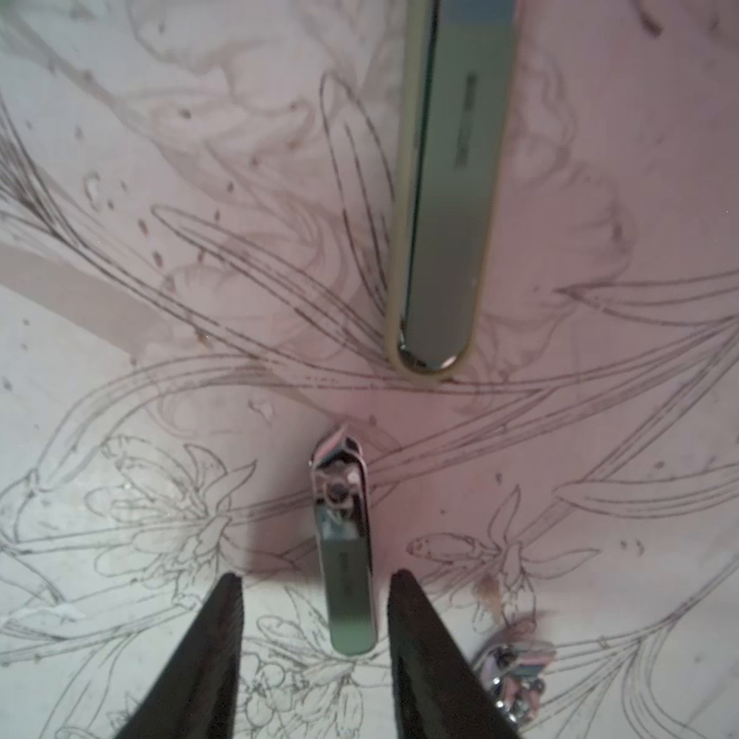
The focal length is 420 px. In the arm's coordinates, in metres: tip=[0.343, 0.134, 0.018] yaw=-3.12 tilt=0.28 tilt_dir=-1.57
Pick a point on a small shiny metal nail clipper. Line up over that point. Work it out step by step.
Small shiny metal nail clipper: pixel (345, 556)
Spot straight below the gripper: (318, 598)
Error right in the picture ≈ 0.006 m
Error up in the picture ≈ 0.011 m
Picture right, in the arm's axes = (cos(yaw), sin(yaw)) = (cos(-3.12), sin(-3.12)) = (-1.000, -0.022)
Picture up, in the arm's axes = (-sin(yaw), cos(yaw)) = (0.022, -1.000)
Move = error right · picture right + error up · picture up = 0.006 · (-1.000, -0.022) + 0.011 · (0.022, -1.000) = (-0.006, -0.011) m
Target = tip + move = (0.343, 0.134) + (-0.006, -0.011) = (0.337, 0.123) m
Distance to move = √((-0.006)² + (-0.011)²) = 0.013 m
Lined up before moving (within 0.02 m)? 0.013 < 0.02, so yes
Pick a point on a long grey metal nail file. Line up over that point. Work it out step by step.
Long grey metal nail file: pixel (443, 191)
Spot straight below the gripper: (318, 598)
Error right in the picture ≈ 0.022 m
Error up in the picture ≈ 0.082 m
Picture right, in the arm's axes = (cos(yaw), sin(yaw)) = (cos(-3.12), sin(-3.12)) = (-1.000, -0.022)
Picture up, in the arm's axes = (-sin(yaw), cos(yaw)) = (0.022, -1.000)
Move = error right · picture right + error up · picture up = 0.022 · (-1.000, -0.022) + 0.082 · (0.022, -1.000) = (-0.020, -0.082) m
Target = tip + move = (0.343, 0.134) + (-0.020, -0.082) = (0.323, 0.052) m
Distance to move = √((-0.020)² + (-0.082)²) = 0.084 m
Lined up before moving (within 0.02 m)? 0.084 ≥ 0.02, so no
